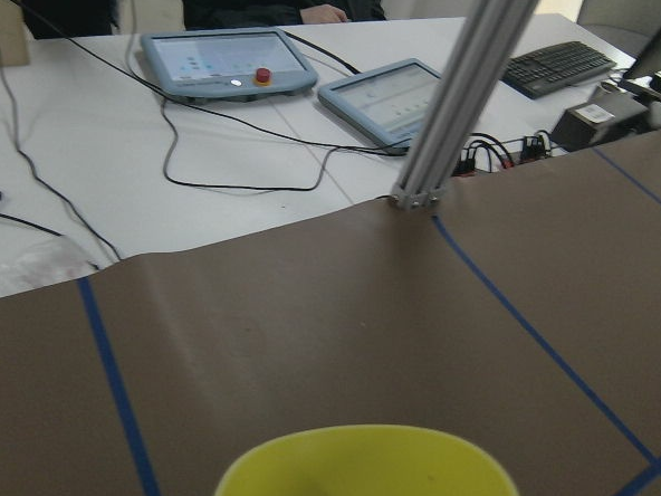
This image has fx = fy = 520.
The point at (x=296, y=204) is farther from the camera than the point at (x=64, y=227) by 11 centimetres.
Measured from the camera, the closer of the point at (x=199, y=142) and the point at (x=78, y=415) is the point at (x=78, y=415).
The camera is separated from the point at (x=443, y=444) by 16 centimetres.
Along the camera's viewing axis, the point at (x=9, y=240) is 61 centimetres out.
The distance of the point at (x=443, y=444) from the point at (x=296, y=204) is about 61 centimetres.
The distance between the camera and the point at (x=237, y=183) comes out to 76 centimetres.
